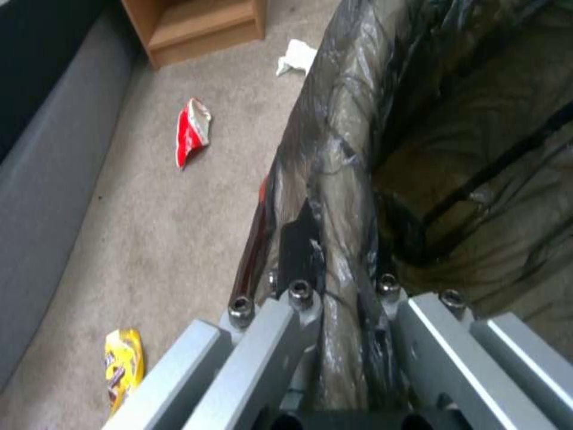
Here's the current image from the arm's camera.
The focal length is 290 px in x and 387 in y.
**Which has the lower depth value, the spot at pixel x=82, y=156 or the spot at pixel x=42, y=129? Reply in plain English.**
Checking the spot at pixel x=82, y=156 against the spot at pixel x=42, y=129, the one with less depth is the spot at pixel x=42, y=129.

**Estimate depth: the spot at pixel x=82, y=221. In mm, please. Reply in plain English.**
Relative to the camera, the spot at pixel x=82, y=221 sits at a depth of 763 mm.

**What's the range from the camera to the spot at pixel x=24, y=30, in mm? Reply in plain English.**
The z-distance from the camera to the spot at pixel x=24, y=30 is 635 mm.

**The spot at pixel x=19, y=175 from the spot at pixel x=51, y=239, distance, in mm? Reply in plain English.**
The 3D distance between the spot at pixel x=19, y=175 and the spot at pixel x=51, y=239 comes to 123 mm.

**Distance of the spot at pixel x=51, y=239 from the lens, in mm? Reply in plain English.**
The spot at pixel x=51, y=239 appears at a camera distance of 666 mm.

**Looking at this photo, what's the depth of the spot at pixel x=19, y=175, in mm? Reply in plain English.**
The spot at pixel x=19, y=175 is at a depth of 598 mm.

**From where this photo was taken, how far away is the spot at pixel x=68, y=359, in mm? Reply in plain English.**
In camera coordinates, the spot at pixel x=68, y=359 has a depth of 584 mm.

